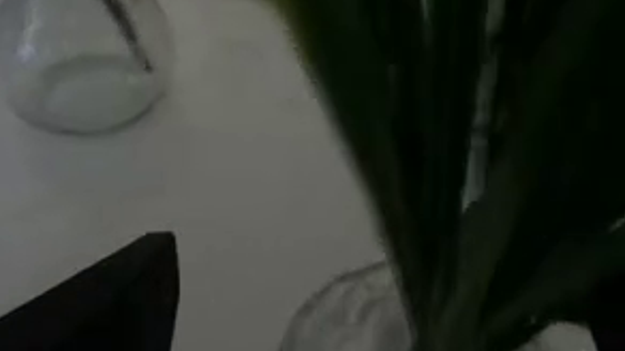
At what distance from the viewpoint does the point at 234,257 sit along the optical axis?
0.25 metres

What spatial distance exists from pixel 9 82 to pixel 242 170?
100 mm

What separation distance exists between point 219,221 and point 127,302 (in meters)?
0.18

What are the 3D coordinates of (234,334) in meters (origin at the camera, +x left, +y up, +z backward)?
(0.026, -0.054, -0.236)

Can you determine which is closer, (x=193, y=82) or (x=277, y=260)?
(x=277, y=260)

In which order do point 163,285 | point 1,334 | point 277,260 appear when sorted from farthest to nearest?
point 277,260 > point 163,285 > point 1,334

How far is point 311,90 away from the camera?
0.31m

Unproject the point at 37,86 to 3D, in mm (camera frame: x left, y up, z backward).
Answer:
(109, 35, -275)

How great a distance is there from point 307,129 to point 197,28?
0.08 meters

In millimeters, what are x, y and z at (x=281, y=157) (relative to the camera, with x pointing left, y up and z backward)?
(13, 8, -283)

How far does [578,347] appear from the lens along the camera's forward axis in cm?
24.8

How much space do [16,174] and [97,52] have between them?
0.06 m

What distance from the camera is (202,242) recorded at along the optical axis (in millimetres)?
256

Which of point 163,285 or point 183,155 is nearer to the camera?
point 163,285

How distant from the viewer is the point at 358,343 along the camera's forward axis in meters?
0.13

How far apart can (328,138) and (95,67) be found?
9.8 centimetres

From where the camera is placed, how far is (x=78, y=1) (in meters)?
0.24

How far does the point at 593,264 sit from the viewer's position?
0.07 metres

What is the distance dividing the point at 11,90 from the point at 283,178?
0.379 feet

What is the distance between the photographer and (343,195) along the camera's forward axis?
276 mm

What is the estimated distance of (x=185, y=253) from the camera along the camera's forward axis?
25.3cm

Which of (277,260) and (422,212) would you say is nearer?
(422,212)

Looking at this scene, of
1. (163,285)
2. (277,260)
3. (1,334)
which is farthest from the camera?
(277,260)
